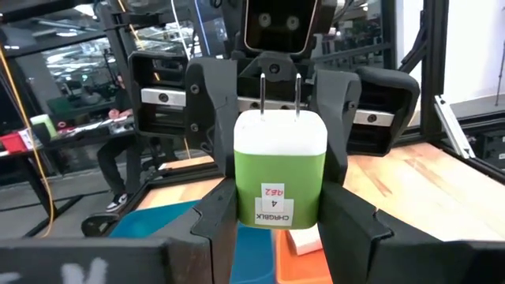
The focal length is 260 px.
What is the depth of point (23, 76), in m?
3.01
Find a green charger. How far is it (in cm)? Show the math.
Pixel: (280, 170)
Endpoints: (234, 154), (325, 154)
Apparent size = 325 - 234 = 91 px
True size ≈ 3.1 cm
Depth = focal length × true size / apparent size = 260 × 3.1 / 91 = 8.9 cm
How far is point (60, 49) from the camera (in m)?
2.98
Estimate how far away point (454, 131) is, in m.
0.54
